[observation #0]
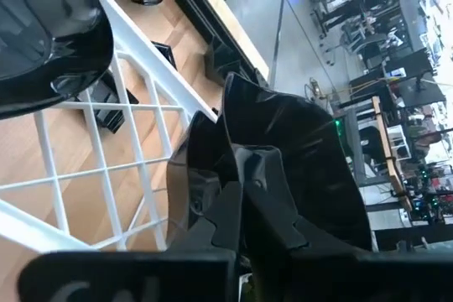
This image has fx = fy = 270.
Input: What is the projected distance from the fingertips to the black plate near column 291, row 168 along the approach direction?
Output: 5.4cm.
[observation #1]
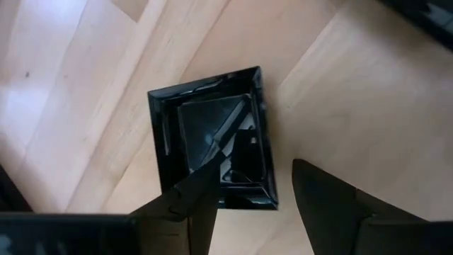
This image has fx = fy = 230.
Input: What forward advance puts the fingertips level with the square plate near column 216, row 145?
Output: About 0.9cm along the axis.
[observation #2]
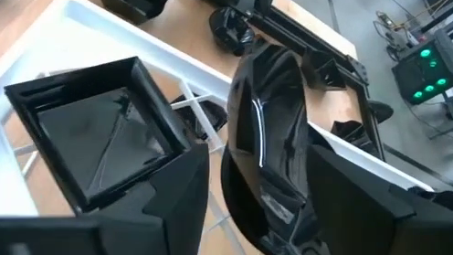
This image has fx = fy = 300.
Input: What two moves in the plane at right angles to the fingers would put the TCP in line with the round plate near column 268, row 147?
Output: The move is 0.5cm right and 0.2cm up.
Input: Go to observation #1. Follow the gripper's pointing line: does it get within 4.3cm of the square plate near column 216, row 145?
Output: yes
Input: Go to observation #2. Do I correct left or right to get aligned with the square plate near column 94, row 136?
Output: Hmm, left.
